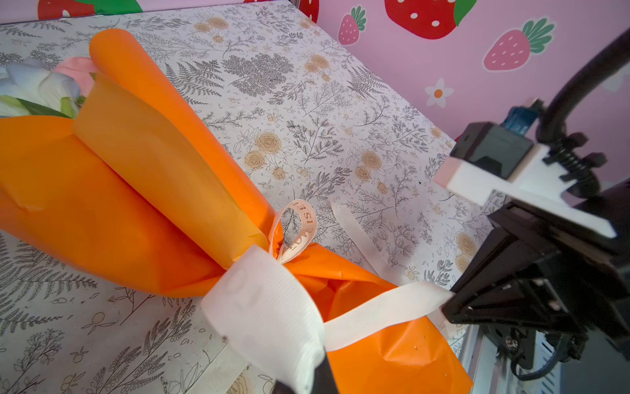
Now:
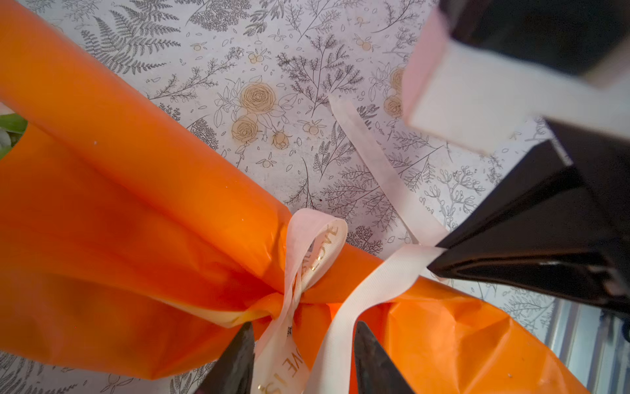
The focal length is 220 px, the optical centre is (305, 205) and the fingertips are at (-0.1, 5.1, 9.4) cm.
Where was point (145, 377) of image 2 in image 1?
[155, 291]
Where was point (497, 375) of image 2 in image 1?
[407, 346]
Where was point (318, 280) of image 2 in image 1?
[294, 258]
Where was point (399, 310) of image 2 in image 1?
[347, 287]
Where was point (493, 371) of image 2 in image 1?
[405, 342]
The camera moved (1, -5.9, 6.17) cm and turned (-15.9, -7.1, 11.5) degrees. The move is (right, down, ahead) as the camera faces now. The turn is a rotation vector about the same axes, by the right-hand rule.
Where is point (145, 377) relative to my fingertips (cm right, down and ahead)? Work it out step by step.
Same point in image 1: (155, 291)
Lens distortion: small
With the camera's turn undone = (155, 291) rotated by (15.9, 7.1, -11.5) degrees = (213, 244)
Shift in y = 244 - 377 = -133 px
Pixels from centre = 244 - 205 = 39 px
Depth = (focal length · move down - pixels from centre · move ahead) / shift = (220 · (-5.9) - 39 · 6.17) / (-133) = (-1298 - 240.63) / (-133) = -1538.63 / (-133) = 11.6 cm
Right of the camera ≈ -8.4 cm
Down from the camera ≈ 8.4 cm
Offset = (right, down, depth) - fingertips = (-8.4, 8.4, 11.6) - (-0.1, 5.1, 9.4) = (-8.3, 3.3, 2.2) cm
Would the fingertips close on that exact spot? no
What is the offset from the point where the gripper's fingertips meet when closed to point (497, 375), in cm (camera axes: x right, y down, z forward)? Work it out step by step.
Same point in image 1: (407, 346)
Lens distortion: small
With the camera's turn undone = (407, 346) rotated by (15.9, 7.1, -11.5) degrees = (448, 255)
Shift in y = 255 - 375 = -120 px
Pixels from centre = 255 - 205 = 50 px
Depth = (focal length · move down - pixels from centre · move ahead) / shift = (220 · (-5.9) - 50 · 6.17) / (-120) = (-1298 - 308.5) / (-120) = -1606.5 / (-120) = 13.4 cm
Right of the camera ≈ 11.8 cm
Down from the camera ≈ 9.7 cm
Offset = (right, down, depth) - fingertips = (11.8, 9.7, 13.4) - (-0.1, 5.1, 9.4) = (11.9, 4.6, 4.0) cm
Would the fingertips close on that exact spot? no
